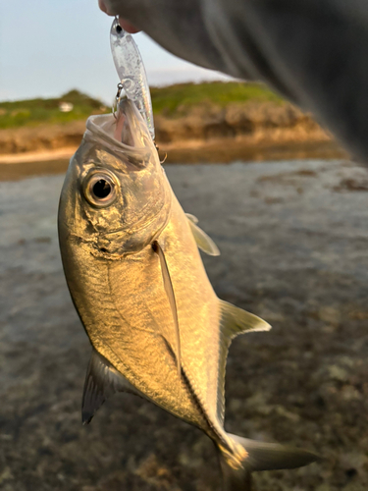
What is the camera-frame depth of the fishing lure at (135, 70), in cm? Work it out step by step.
Edges: (113, 19), (153, 140)
True size parallel to the image plane ≈ 7.6 cm
Size in pixels = sqrt((153 - 113)^2 + (140 - 19)^2) = 127 px
Focal length ≈ 370 px
Distance = focal length * true size / size in pixels = 370 * 7.6 / 127 = 22.1 cm
